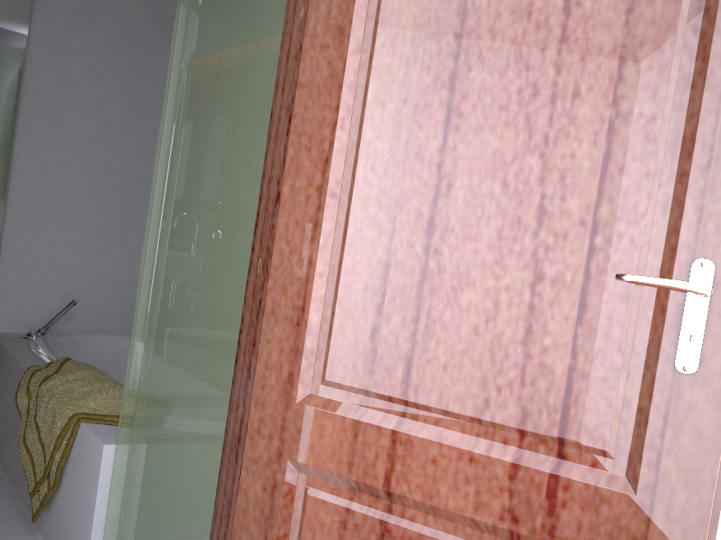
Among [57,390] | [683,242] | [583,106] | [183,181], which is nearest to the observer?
[683,242]

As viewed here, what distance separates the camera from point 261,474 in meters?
1.15

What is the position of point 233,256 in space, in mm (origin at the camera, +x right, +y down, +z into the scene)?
(-277, -30, 1606)

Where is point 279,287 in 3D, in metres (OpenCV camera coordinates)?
(-0.13, 0.03, 1.15)

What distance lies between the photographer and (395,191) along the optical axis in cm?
106

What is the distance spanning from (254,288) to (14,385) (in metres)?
2.09

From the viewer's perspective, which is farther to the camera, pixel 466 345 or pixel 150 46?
pixel 150 46

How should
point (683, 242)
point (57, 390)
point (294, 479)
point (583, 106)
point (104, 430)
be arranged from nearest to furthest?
1. point (683, 242)
2. point (583, 106)
3. point (294, 479)
4. point (104, 430)
5. point (57, 390)

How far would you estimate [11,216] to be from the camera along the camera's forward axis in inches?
135

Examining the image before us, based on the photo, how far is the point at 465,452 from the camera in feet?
3.24

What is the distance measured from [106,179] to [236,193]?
2262mm

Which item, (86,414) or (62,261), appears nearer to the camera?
(86,414)

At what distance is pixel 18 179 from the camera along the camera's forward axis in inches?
135

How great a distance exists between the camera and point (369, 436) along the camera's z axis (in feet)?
3.48

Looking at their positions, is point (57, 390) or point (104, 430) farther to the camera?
point (57, 390)

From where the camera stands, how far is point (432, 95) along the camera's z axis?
3.43 ft

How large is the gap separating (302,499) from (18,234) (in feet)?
9.24

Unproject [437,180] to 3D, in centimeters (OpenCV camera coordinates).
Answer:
(11, -13, 103)

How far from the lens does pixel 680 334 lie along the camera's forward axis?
86 centimetres

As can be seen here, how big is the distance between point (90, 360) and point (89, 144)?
41.1 inches

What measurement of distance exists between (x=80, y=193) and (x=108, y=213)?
16cm

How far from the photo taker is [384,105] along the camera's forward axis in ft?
3.55

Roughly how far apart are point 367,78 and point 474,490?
0.62 m
